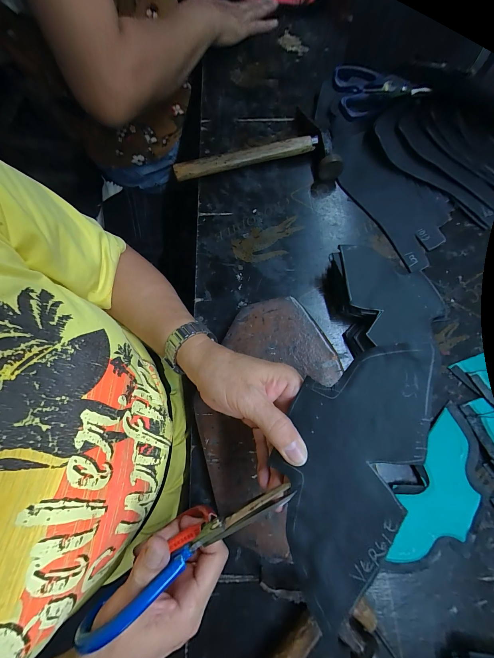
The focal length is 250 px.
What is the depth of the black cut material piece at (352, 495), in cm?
17.5
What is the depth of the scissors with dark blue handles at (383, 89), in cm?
35.2
